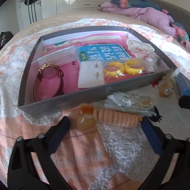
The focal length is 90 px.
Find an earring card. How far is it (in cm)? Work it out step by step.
Position in the image: (89, 76)
Endpoints: (78, 74), (103, 73)
Span in pixels = sqrt((103 - 78)^2 + (74 - 73)^2) = 25 px
True span: about 4.0 cm
Depth = focal length * true span / span in pixels = 90 * 4.0 / 25 = 14.4 cm
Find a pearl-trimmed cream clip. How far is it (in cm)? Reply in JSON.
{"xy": [165, 87], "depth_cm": 14.5}
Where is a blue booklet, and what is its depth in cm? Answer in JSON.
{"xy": [103, 53], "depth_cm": 18.9}
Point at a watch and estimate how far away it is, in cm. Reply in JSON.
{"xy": [49, 72], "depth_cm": 12.7}
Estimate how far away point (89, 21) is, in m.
0.344
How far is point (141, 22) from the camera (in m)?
0.713
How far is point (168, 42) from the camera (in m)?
0.310
